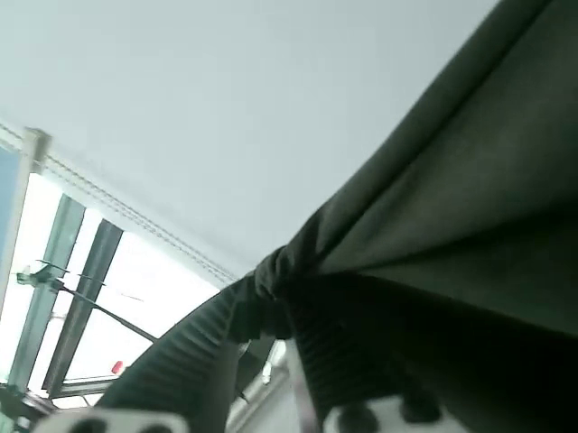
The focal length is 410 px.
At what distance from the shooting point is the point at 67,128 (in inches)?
23.83

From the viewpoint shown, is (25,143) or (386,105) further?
(25,143)

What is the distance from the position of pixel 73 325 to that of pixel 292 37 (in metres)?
1.52

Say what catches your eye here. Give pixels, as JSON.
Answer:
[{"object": "window", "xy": [63, 299]}]

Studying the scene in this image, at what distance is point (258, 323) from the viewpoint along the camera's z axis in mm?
123

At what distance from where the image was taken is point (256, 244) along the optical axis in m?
0.60

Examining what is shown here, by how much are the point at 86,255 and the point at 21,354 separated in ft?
1.93

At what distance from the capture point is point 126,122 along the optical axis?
57.6 cm

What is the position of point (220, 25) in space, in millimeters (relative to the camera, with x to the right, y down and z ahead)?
(-80, -228, 486)

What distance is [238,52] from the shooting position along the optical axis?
49.3 cm

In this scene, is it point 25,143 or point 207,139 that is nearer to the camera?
point 207,139

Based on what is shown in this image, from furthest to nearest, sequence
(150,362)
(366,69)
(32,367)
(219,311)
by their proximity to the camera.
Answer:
1. (32,367)
2. (366,69)
3. (219,311)
4. (150,362)

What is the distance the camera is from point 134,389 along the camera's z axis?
0.08m

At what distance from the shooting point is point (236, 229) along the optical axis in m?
0.60

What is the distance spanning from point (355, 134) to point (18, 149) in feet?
1.77

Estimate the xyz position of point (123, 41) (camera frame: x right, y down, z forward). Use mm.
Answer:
(-212, -227, 525)

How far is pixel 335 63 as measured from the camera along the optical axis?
0.47m

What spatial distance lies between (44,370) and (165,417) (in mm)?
1921
